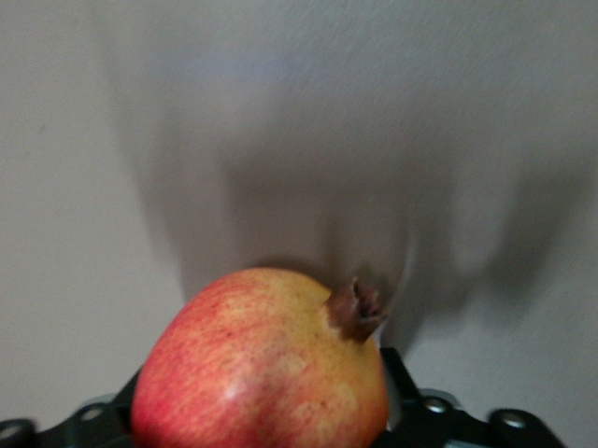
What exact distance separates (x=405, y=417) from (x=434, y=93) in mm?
95

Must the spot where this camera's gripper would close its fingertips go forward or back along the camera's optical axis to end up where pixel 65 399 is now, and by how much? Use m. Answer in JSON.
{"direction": "forward", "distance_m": 0.035}

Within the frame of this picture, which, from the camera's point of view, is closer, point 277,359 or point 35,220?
point 277,359

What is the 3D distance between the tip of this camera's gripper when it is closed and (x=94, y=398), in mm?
109

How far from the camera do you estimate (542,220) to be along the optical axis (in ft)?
0.379

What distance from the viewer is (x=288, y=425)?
0.088 meters

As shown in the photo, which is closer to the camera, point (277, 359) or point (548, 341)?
point (277, 359)

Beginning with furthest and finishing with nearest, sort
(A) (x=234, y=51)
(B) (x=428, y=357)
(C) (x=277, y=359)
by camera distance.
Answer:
(B) (x=428, y=357) > (A) (x=234, y=51) > (C) (x=277, y=359)

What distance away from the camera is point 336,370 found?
9.7 cm

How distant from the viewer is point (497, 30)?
99mm

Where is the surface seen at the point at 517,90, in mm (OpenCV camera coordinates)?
(62, -39, 103)

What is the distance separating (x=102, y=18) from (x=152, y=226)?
0.243 feet

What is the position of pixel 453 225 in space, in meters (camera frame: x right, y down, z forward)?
(0.051, 0.000, 0.122)

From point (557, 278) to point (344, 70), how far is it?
0.099 m

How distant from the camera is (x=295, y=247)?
5.37 inches

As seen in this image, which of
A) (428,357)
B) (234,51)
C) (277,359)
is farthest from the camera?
(428,357)

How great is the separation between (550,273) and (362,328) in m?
0.071

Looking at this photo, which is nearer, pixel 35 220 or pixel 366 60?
pixel 366 60

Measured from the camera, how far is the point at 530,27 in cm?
9.7

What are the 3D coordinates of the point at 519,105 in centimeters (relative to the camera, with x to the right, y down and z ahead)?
(6.4, -3.5, 10.5)

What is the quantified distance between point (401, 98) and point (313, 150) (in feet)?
0.105

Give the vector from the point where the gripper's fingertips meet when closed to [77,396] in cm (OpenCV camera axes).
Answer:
(-11.2, 3.4, 3.2)

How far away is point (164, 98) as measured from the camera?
0.125 meters

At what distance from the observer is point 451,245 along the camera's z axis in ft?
0.408

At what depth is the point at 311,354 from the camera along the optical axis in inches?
3.78

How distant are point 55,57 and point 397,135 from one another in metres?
0.122

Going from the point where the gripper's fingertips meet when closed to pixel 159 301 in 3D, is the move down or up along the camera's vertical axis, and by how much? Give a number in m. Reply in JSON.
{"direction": "up", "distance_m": 0.026}
